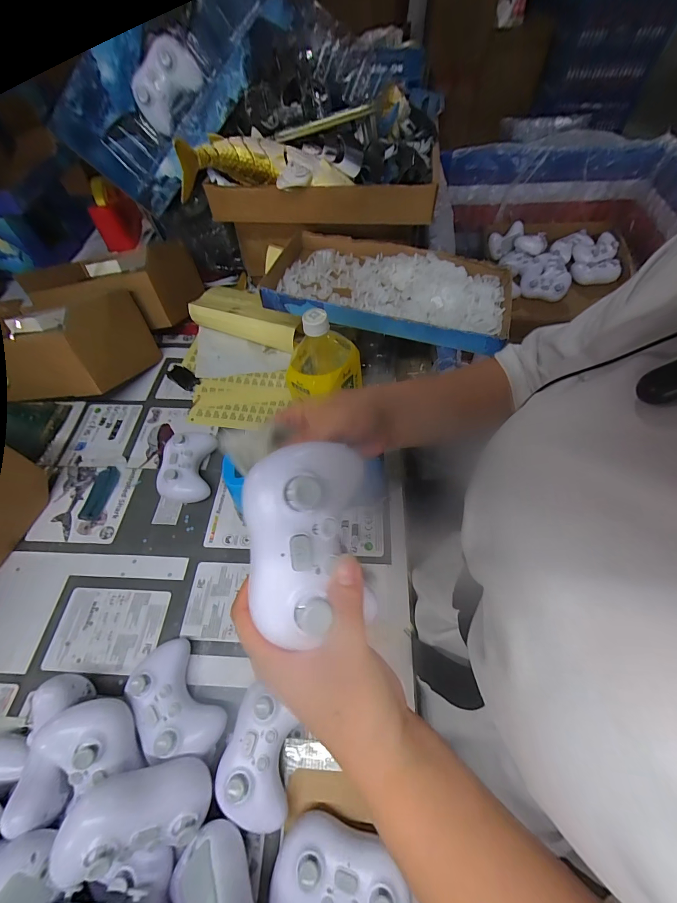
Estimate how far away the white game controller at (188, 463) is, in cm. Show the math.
Edge pixels: (187, 432), (187, 504)
Physical size: about 10.6 cm
Apparent size = 504 - 432 = 72 px
Focal length: about 340 px
Distance from the camera = focal length * physical size / apparent size = 340 * 10.6 / 72 = 50.1 cm
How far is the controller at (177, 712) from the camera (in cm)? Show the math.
Edge pixels: (152, 651), (210, 760)
Physical size: about 12.7 cm
Apparent size = sqrt((210 - 152)^2 + (760 - 651)^2) = 123 px
Distance from the camera = focal length * physical size / apparent size = 340 * 12.7 / 123 = 35.1 cm
